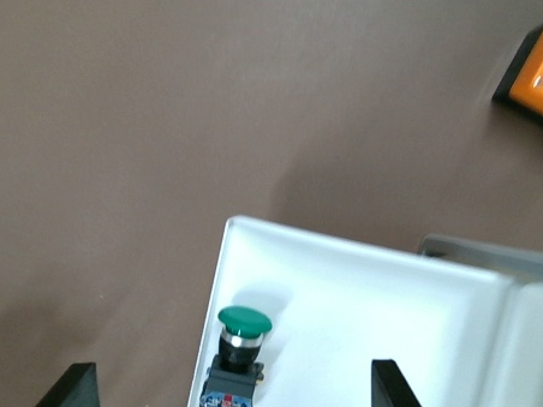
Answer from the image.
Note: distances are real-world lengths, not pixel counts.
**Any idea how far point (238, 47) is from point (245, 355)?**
0.262m.

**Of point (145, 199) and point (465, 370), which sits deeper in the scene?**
Point (145, 199).

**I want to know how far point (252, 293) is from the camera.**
0.342m.

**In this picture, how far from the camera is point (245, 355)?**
0.306m.

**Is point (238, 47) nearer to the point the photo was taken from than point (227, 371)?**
No.

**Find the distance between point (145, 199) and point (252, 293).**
0.143m.

